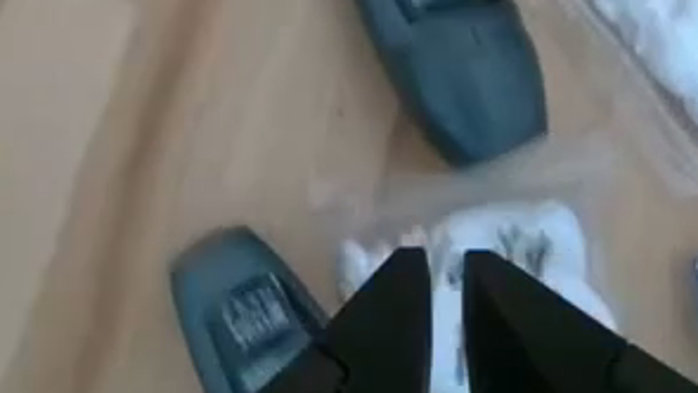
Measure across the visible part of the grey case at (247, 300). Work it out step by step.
Actual span ≈ 3.7 cm
Opposite edges: (187, 347), (290, 267)
Span in pixels = √((290 - 187)² + (347 - 267)²) = 130 px
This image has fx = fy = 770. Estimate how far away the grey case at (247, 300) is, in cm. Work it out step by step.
Distance = focal length · actual span / span in pixels = 770 · 3.7 / 130 = 21.9 cm
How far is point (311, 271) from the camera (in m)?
0.252
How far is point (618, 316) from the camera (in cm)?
26.9
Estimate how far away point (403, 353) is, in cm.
7.4
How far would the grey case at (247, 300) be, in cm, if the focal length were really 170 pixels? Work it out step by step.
Distance = focal length · actual span / span in pixels = 170 · 3.7 / 130 = 4.8 cm
